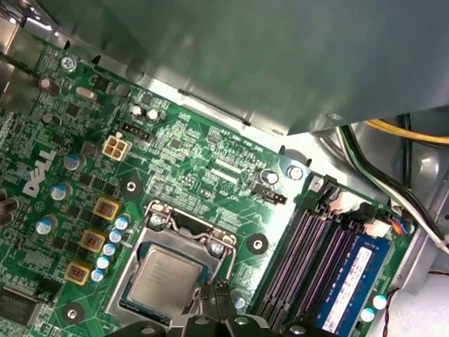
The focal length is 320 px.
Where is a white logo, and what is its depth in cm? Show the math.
Location: (37, 174)
Edges: (28, 195), (47, 153)
Apparent size = √((47 - 28)² + (195 - 153)²) = 46 px
Physical size ≈ 2.4 cm
Distance = focal length · physical size / apparent size = 320 · 2.4 / 46 = 16.7 cm
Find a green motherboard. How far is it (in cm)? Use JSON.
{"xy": [44, 148], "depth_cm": 16.7}
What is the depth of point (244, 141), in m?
0.174
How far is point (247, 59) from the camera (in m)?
0.095
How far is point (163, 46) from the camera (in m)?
0.119
